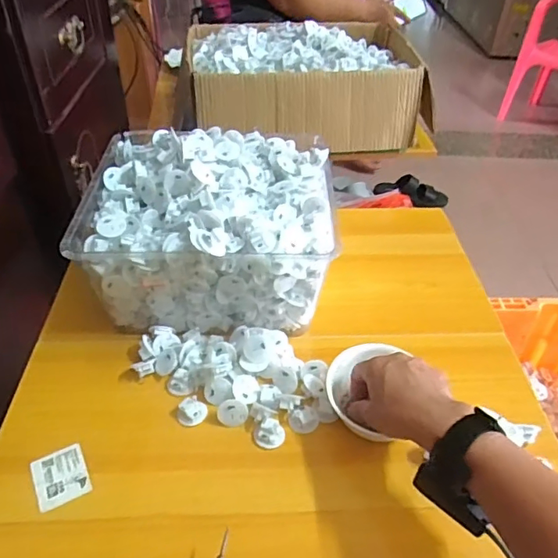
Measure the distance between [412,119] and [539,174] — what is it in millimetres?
1065

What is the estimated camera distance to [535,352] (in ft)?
3.424

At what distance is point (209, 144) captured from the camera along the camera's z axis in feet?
2.237

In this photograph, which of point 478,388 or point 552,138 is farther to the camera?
point 552,138

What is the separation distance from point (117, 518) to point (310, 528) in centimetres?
18.5

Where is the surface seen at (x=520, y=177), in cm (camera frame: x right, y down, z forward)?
(83.2, -35.2, 177.8)

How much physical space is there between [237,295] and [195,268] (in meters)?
0.063

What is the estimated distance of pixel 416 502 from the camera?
19.71 inches

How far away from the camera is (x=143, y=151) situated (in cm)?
69.1

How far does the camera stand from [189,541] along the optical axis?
47.5cm

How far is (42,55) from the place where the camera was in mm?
651

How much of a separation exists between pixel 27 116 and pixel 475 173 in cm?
152.9

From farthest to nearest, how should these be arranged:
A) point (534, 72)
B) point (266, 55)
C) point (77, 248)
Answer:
point (534, 72) → point (266, 55) → point (77, 248)

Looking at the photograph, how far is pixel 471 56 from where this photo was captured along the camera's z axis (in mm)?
2485

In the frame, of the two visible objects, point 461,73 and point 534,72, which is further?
point 461,73

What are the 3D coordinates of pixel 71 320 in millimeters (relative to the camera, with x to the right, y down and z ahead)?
(-268, 53, 665)

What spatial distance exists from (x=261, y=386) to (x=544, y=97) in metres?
2.061

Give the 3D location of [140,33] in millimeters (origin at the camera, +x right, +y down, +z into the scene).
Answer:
(-404, -713, 1500)

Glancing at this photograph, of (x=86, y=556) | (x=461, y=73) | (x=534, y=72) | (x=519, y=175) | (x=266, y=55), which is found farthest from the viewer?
(x=461, y=73)

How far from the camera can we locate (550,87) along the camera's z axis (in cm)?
207.4

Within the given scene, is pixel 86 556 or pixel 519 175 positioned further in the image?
pixel 519 175

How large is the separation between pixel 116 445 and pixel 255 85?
613 mm

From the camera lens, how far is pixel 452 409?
0.444 meters
